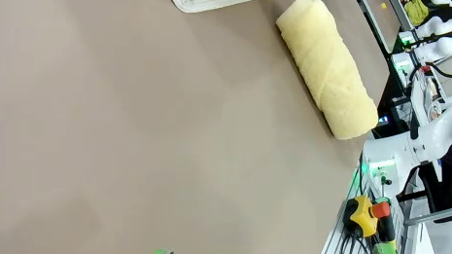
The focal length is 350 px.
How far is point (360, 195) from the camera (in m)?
0.960
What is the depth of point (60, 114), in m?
0.207
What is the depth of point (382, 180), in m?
1.048
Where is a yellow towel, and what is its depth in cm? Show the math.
Location: (306, 25)
Opposite edges: (295, 2), (361, 135)
Size in the image = √((361 - 295)² + (135 - 2)²) = 148 px
Actual size ≈ 21.8 cm
Depth = focal length × actual size / size in the image = 350 × 21.8 / 148 = 51.6 cm
